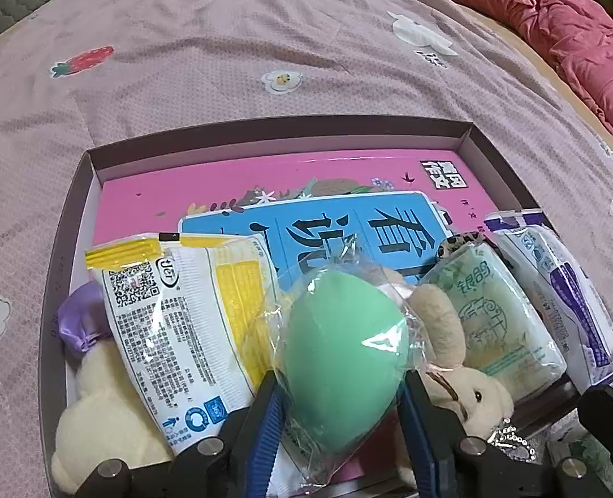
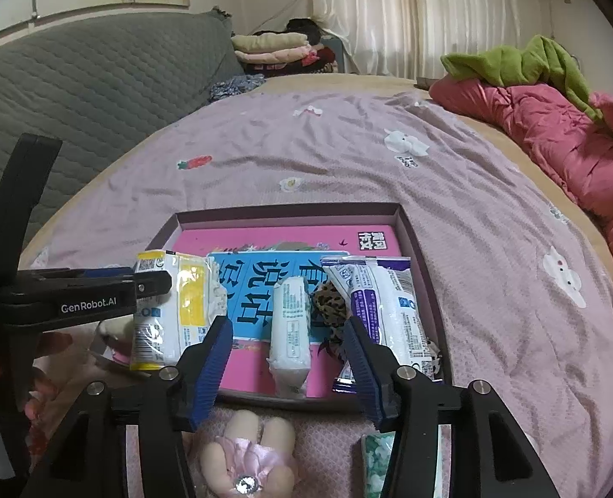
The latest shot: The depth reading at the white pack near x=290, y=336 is 0.153 metres.
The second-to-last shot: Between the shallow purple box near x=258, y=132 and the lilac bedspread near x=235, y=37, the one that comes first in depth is the shallow purple box.
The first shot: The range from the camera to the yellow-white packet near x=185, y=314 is 0.112 metres.
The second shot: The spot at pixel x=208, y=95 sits 1.098 metres from the camera.
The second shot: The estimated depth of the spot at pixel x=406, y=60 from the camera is 1.955 metres.
